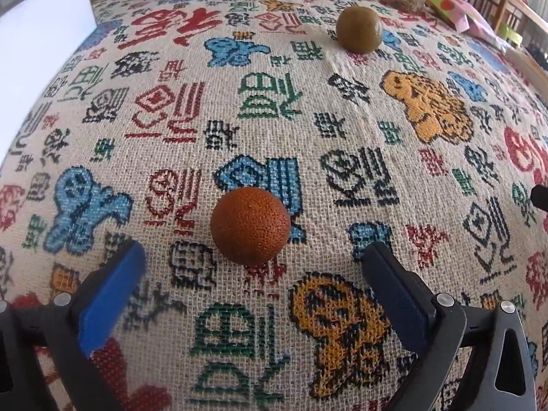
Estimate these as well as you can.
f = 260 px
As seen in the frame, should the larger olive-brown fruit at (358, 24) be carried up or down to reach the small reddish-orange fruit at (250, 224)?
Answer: down
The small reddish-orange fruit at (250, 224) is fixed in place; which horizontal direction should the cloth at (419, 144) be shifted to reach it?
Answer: left
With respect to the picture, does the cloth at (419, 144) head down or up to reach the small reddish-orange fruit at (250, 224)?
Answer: down
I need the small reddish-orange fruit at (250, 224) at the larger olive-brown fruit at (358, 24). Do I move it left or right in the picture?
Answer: right
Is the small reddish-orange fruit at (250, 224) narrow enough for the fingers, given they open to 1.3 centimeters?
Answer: nope
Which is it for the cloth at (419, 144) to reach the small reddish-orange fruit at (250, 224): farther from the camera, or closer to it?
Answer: closer
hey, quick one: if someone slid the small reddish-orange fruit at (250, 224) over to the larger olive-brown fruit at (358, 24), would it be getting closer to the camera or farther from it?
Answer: farther
